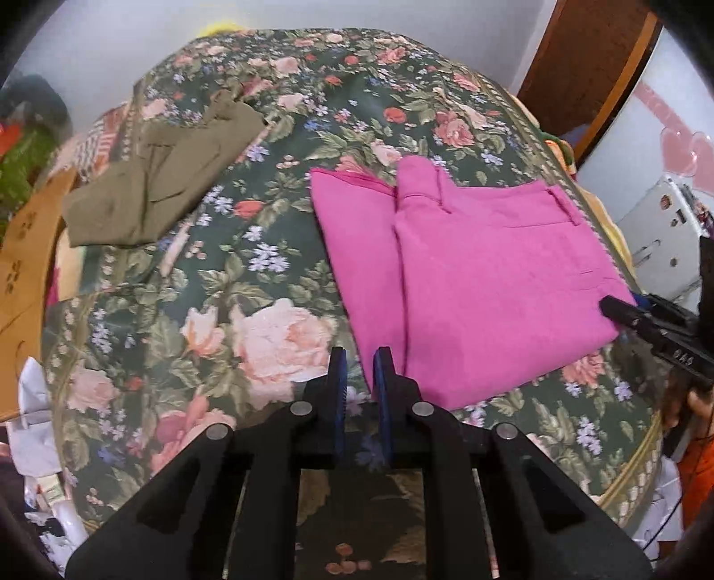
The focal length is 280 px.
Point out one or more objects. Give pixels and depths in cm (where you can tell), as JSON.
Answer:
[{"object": "floral bedspread", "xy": [250, 285], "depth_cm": 15.2}, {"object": "cardboard box", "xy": [26, 258]}, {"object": "pink pants", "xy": [482, 276], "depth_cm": 14.6}, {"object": "white appliance", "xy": [660, 236]}]

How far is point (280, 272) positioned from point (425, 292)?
8.5cm

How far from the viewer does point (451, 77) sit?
367 mm

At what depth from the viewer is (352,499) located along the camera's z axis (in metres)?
0.090

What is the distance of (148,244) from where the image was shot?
251 millimetres

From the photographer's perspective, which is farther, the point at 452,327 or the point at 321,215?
the point at 321,215

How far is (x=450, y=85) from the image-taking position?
351 mm

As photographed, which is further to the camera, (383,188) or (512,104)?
(512,104)

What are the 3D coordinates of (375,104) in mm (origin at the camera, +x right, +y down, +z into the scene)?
(19, -212, 267)

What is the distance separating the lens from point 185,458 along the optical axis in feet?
0.167

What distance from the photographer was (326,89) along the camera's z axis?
0.245 m

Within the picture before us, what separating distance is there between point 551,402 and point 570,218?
0.177 meters

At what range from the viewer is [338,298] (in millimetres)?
152

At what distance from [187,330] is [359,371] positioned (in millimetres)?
107

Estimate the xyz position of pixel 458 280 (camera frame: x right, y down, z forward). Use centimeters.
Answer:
(5.3, -0.3, 14.1)

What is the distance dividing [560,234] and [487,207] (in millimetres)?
73

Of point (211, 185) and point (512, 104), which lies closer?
point (211, 185)

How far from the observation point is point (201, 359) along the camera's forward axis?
0.133 meters
